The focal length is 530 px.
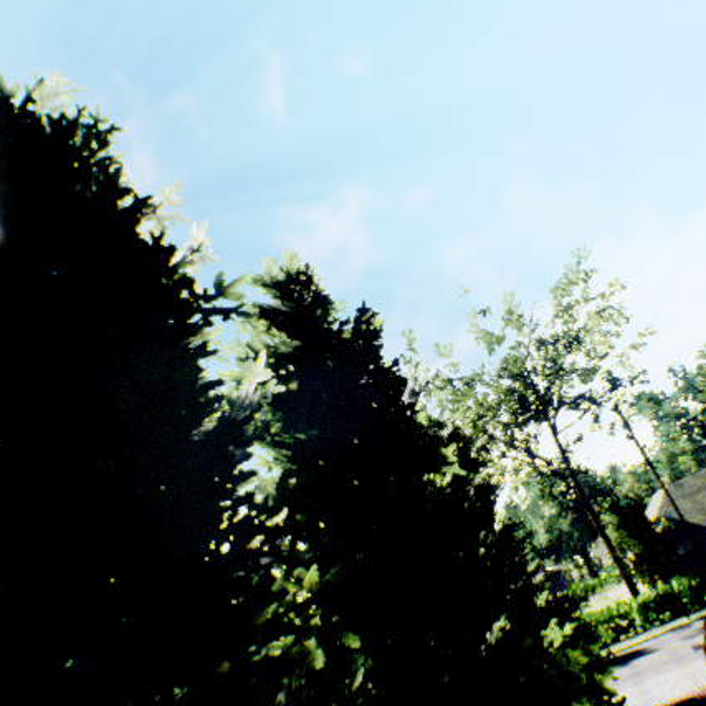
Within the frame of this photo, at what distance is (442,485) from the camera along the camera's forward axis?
8903mm

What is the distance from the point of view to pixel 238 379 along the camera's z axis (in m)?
9.61

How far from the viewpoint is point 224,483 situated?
10.6ft

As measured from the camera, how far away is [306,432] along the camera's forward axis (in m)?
7.70

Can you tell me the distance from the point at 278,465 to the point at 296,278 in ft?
12.4

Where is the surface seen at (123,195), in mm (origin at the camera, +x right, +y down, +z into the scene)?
(-1621, -1109, 4069)

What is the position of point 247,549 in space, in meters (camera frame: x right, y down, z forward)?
(-0.66, 1.25, 3.37)

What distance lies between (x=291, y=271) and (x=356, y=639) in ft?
26.7

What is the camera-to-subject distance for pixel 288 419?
8.77 metres

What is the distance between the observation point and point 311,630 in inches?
126

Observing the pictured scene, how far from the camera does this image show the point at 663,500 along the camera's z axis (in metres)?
41.8

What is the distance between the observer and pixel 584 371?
3579 cm

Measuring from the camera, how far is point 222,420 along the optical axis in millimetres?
4098

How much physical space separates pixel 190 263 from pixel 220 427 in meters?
1.30

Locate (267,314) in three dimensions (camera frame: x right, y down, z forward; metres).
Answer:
(-1.57, -0.68, 10.26)

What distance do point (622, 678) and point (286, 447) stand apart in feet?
67.1

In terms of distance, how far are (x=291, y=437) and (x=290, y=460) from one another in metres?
0.74
